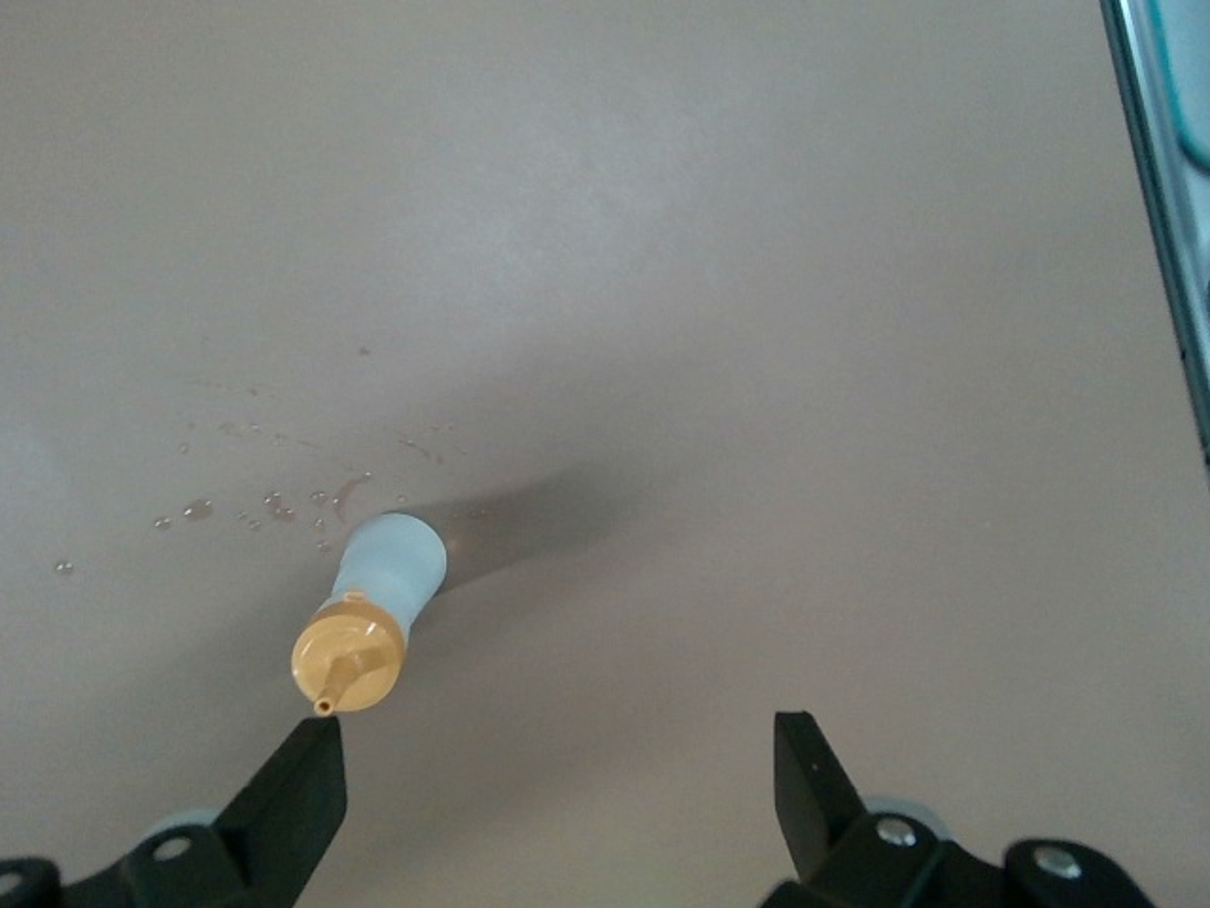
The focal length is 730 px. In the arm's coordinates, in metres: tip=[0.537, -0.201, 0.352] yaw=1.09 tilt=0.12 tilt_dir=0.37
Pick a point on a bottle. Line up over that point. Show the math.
Bottle: at (350, 647)
Where the gripper would land: (541, 442)
Offset right in the image ≈ -0.099 m
Offset up in the image ≈ -0.072 m
Image right, in the arm's axes = (cos(yaw), sin(yaw)) = (cos(1.09), sin(1.09)) = (0.462, 0.887)
Image up, in the arm's axes = (-sin(yaw), cos(yaw)) = (-0.887, 0.462)
Move = offset right × image right + offset up × image up = -0.099 × (0.462, 0.887) + (-0.072) × (-0.887, 0.462) = (0.018, -0.121) m
Target = tip + move = (0.537, -0.201) + (0.018, -0.121) = (0.555, -0.322) m
Length of the move = √(0.018² + (-0.121)²) = 0.122 m
Lined up before the move (within 0.02 m)? 0.122 ≥ 0.02, so no
